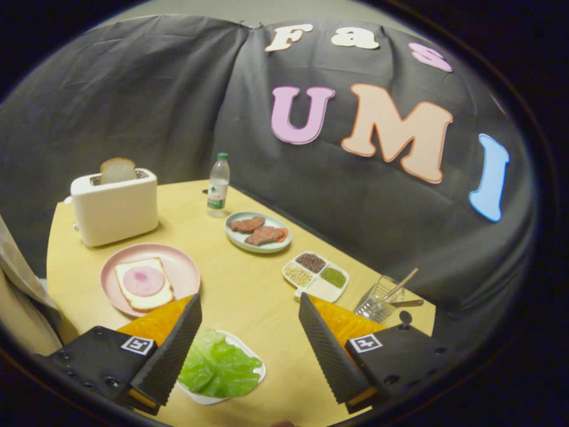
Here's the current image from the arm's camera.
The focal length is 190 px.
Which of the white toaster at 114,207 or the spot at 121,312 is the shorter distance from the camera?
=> The spot at 121,312 sits closer.
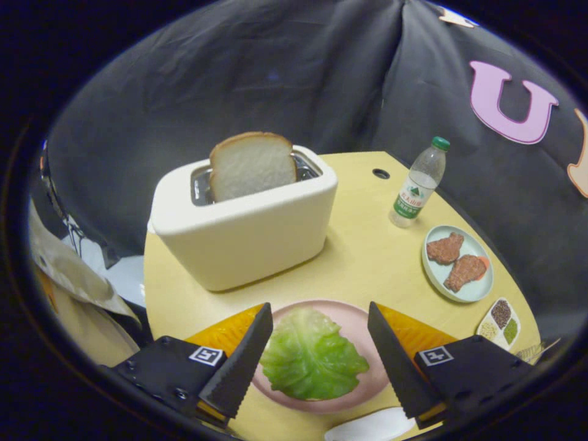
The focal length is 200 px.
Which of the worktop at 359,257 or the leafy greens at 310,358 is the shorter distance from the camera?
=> The leafy greens sits closer.
